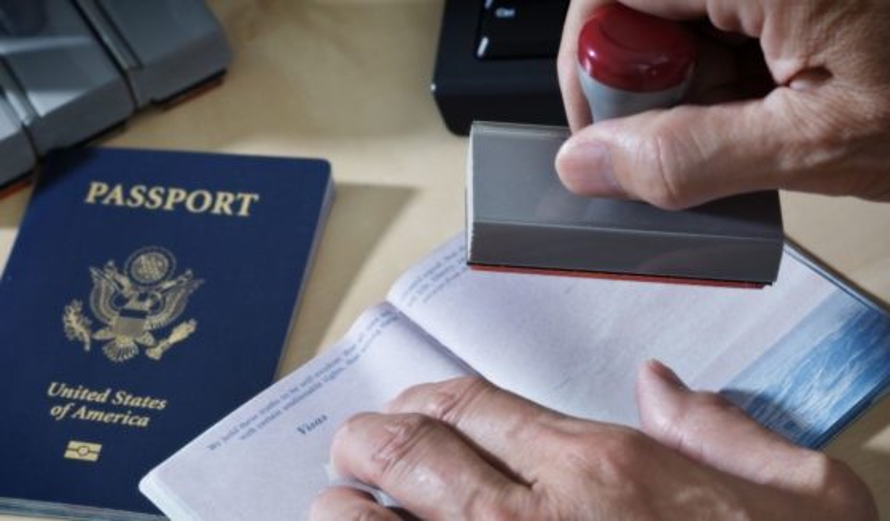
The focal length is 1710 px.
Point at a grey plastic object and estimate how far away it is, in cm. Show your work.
Pixel: (604, 225)
Edge pixels: (467, 190), (779, 260)
Size in the image = √((779 - 467)² + (260 - 190)²) = 320 px
Real size ≈ 7.6 cm
Distance = focal length × real size / size in the image = 1710 × 7.6 / 320 = 40.6 cm
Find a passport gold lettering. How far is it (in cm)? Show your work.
Pixel: (172, 199)
Edge pixels: (86, 193), (257, 201)
Size in the image = √((257 - 86)² + (201 - 193)²) = 171 px
Real size ≈ 5.1 cm
Distance = focal length × real size / size in the image = 1710 × 5.1 / 171 = 51.0 cm
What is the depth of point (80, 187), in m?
0.517
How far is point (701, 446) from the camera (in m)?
0.427
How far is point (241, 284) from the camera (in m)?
0.492
